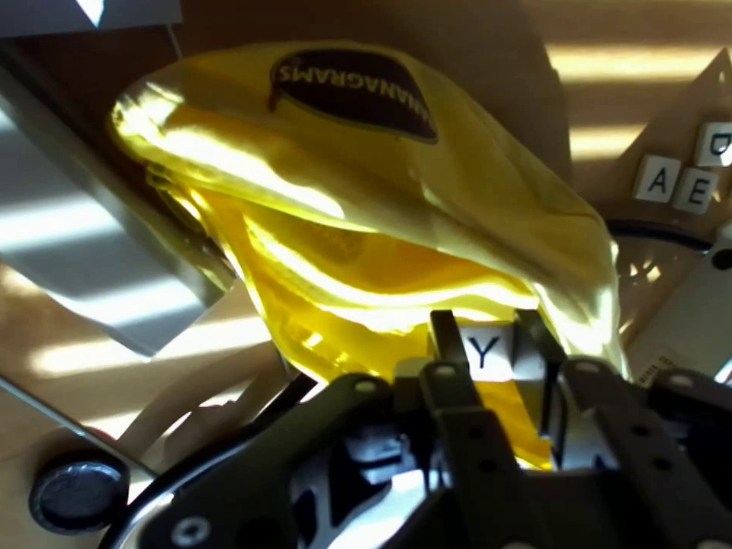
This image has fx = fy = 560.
Given the spot at (497,336) and the yellow bag at (367,178), the farther one from the lens is the spot at (497,336).
A straight line from the yellow bag at (367,178) to the white box at (719,313) would be seventeen centimetres long.
Looking at the spot at (514,59) and the spot at (665,259), what sits nearer the lens is the spot at (514,59).
The depth of the white box at (719,313) is twenty-three centimetres.
The vector from the spot at (665,259) to the spot at (679,85) has a length of eight centimetres.
The estimated depth of the spot at (186,27) from the camera is seventeen centimetres.
Relative to the camera, the spot at (679,85) sits at a depth of twenty-three centimetres.
Measured from the camera, the farther of the spot at (550,248) and the spot at (711,169) is the spot at (711,169).
